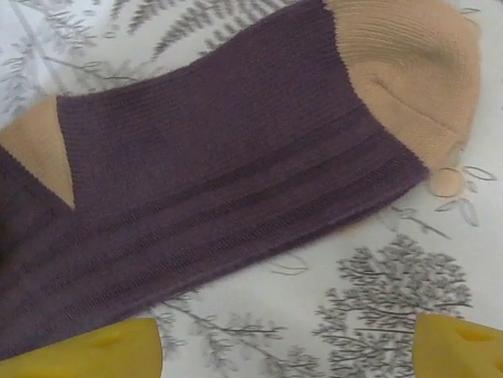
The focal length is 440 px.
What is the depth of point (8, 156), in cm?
17.4
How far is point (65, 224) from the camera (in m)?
0.17
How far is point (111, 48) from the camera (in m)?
0.19
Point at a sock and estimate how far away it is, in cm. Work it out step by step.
Position in the image: (223, 161)
Edge pixels: (149, 81), (225, 275)
Span in pixels = √((225 - 149)² + (275 - 81)²) = 208 px
True span ≈ 8.3 cm
Distance = focal length × true span / span in pixels = 440 × 8.3 / 208 = 17.6 cm
